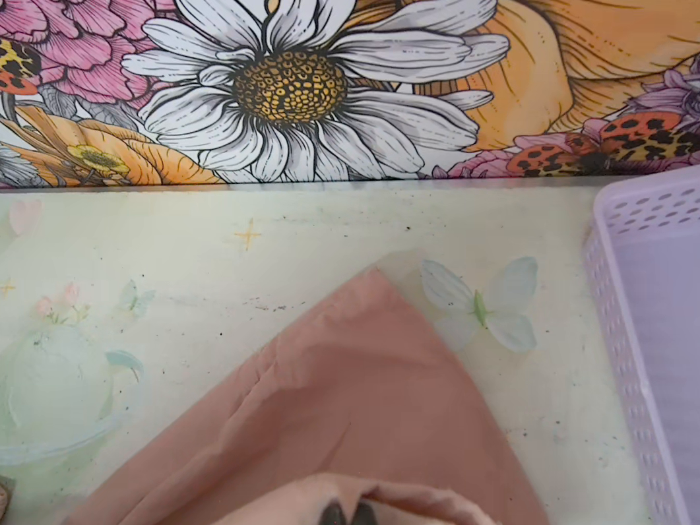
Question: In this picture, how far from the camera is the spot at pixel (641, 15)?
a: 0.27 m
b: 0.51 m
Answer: a: 0.27 m

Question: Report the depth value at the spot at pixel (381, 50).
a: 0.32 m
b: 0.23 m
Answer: a: 0.32 m

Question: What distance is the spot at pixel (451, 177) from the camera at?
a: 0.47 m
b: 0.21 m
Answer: a: 0.47 m

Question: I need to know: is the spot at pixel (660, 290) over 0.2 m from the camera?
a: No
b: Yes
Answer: b: Yes

